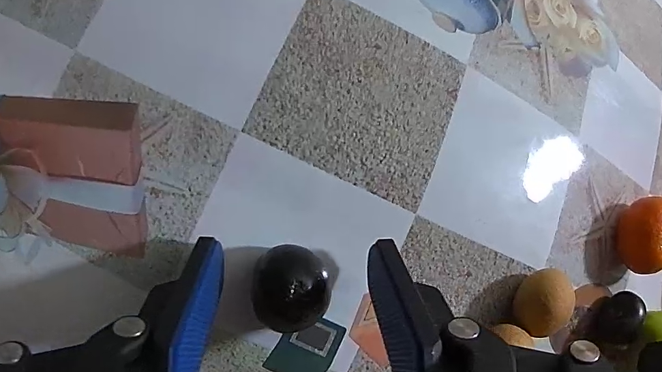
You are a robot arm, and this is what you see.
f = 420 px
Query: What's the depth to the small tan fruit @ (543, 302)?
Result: That's 4.8 in.
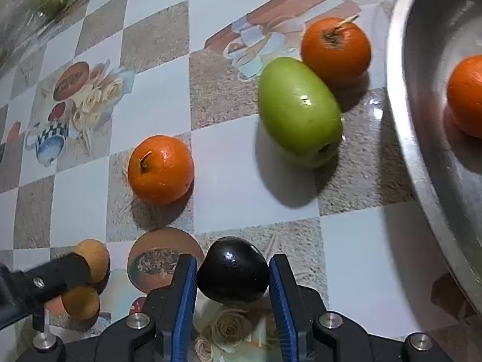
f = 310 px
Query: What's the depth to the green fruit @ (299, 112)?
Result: That's 4.7 in.
